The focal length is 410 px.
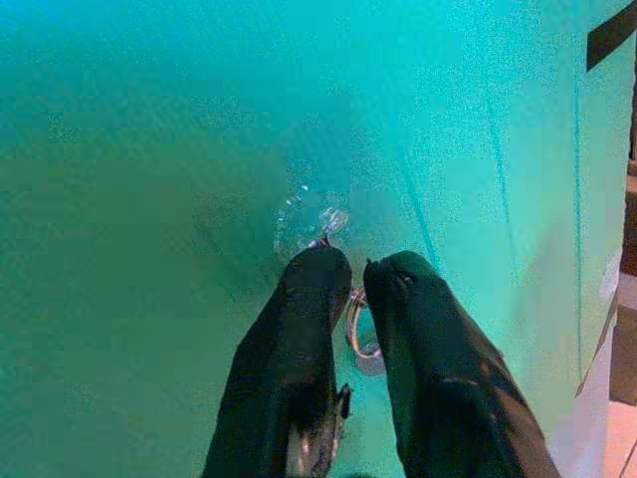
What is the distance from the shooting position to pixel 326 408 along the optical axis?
6.4cm

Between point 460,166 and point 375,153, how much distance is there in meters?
0.041

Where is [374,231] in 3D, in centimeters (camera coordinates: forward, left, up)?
(12.0, -1.6, 0.2)

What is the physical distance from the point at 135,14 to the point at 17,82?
0.022 metres

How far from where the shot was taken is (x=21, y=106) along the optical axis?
65mm

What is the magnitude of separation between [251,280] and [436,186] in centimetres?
6.9

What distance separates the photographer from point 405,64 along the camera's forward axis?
110mm

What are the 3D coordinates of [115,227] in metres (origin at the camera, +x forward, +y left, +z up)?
(0.078, 0.039, 0.002)

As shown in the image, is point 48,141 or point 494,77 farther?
point 494,77

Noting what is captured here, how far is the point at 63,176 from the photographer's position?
0.071m

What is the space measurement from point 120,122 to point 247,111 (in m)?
0.025

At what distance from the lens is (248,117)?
8.7 cm

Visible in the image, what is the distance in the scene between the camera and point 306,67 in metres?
0.092

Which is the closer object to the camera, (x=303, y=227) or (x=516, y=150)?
(x=303, y=227)

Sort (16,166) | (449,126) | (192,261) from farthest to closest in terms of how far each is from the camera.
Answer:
(449,126), (192,261), (16,166)

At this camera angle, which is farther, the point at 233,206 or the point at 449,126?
the point at 449,126

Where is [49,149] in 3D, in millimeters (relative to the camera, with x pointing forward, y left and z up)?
(69, 46, 15)

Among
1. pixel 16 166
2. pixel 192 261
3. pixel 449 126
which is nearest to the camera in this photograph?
pixel 16 166

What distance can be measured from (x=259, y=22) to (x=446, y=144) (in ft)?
0.241

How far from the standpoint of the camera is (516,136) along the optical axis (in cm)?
15.5

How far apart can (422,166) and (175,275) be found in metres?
0.079

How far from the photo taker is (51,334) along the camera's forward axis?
0.253 ft

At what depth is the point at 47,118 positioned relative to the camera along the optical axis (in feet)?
0.222
